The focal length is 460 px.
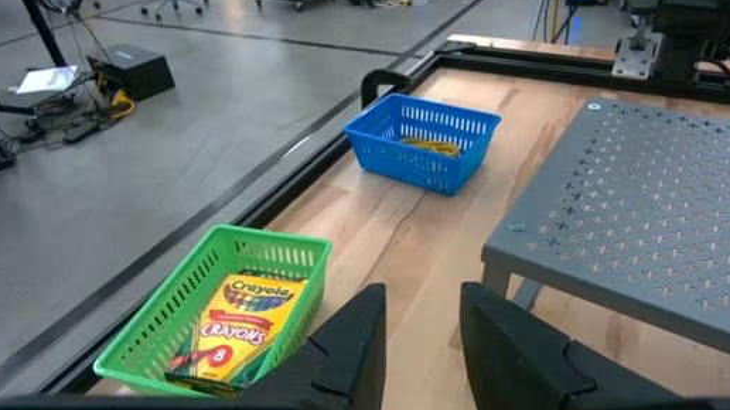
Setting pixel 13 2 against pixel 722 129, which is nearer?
pixel 722 129

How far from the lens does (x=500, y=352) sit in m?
0.079

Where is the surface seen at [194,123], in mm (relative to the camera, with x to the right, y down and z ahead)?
(-977, -465, 2680)

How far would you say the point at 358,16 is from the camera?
160.11 inches

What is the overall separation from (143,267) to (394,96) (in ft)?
4.863

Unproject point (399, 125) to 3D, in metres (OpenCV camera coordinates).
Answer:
(0.046, -0.105, 0.609)

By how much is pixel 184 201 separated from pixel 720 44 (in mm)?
1936

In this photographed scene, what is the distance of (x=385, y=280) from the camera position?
415 millimetres

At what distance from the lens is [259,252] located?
39.9 cm

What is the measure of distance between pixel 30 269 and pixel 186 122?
1200 mm

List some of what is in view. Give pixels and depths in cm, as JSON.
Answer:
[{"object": "yellow crayon box", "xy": [241, 320], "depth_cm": 34.9}]

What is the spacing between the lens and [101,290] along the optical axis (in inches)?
65.35

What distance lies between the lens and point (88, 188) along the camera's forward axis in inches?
87.51

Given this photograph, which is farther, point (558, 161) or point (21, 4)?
point (21, 4)

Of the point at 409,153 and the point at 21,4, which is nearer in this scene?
the point at 409,153

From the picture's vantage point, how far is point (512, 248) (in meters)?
0.239

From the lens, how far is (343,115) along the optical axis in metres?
2.585

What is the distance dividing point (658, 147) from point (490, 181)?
22.6cm
